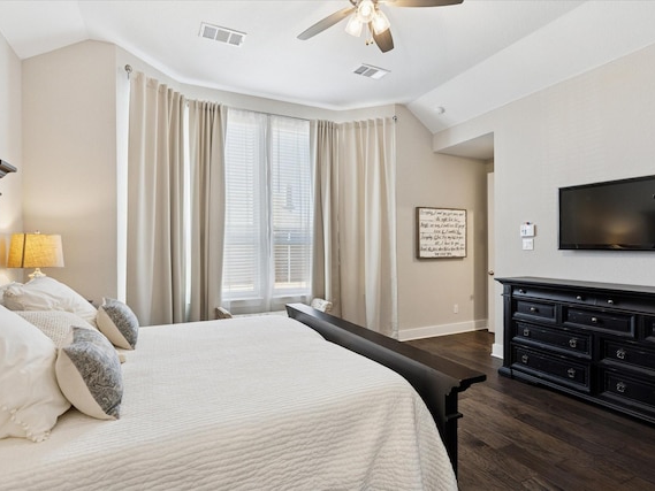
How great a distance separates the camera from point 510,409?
2.65 m

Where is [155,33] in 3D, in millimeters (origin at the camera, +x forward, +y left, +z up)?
(3002, 1432, 1768)

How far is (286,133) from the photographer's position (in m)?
4.33

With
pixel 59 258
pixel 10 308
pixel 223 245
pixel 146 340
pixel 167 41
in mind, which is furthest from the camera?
pixel 223 245

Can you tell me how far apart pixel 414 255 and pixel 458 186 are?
1246 mm

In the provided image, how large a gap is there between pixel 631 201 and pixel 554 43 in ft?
4.86

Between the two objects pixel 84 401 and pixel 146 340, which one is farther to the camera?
pixel 146 340

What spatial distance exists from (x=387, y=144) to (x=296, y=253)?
1.82 metres

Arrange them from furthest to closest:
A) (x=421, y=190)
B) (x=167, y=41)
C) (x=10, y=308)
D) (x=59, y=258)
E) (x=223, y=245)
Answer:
(x=421, y=190)
(x=223, y=245)
(x=167, y=41)
(x=59, y=258)
(x=10, y=308)

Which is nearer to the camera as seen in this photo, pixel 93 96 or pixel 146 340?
pixel 146 340

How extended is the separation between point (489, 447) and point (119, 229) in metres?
3.35

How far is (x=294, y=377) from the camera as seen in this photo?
143cm

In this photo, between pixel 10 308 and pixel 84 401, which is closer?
pixel 84 401

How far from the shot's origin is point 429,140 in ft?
16.0

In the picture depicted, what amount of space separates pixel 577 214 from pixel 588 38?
56.4 inches

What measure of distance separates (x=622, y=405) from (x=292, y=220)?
133 inches

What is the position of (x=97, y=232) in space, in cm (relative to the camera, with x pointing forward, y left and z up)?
(310, 198, 11)

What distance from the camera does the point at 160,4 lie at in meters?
2.62

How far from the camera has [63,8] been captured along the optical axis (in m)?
2.58

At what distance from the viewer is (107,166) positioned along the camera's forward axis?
313 cm

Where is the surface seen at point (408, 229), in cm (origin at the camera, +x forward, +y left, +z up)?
(469, -105, 21)

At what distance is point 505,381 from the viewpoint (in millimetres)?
3225

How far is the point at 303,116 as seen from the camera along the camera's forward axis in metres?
4.47
